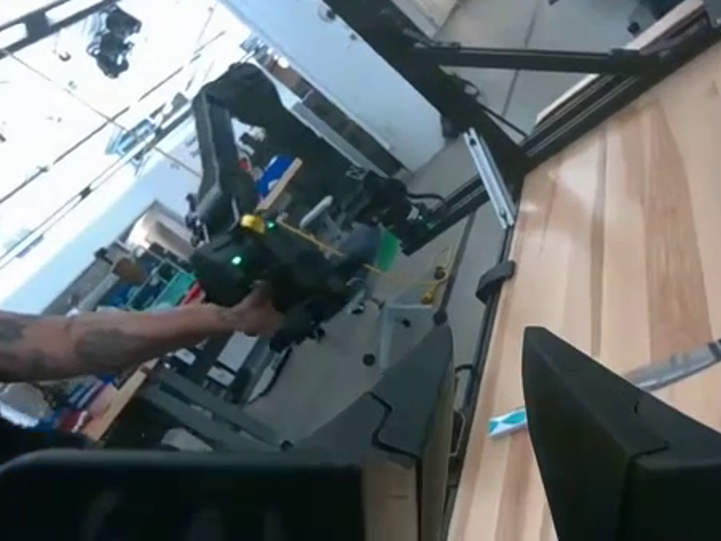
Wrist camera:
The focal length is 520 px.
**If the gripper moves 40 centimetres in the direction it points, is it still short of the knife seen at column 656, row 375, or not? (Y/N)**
N

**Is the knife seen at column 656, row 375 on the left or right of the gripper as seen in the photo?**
right

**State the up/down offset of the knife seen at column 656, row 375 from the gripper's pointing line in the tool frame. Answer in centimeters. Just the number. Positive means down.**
14.8

